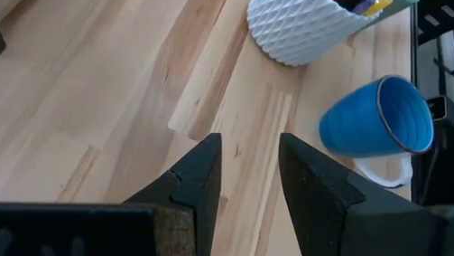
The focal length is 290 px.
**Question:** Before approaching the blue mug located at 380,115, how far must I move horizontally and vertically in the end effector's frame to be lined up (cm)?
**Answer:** 14.1 to the right, 6.2 down

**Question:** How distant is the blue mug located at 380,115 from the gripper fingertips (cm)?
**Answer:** 22.9

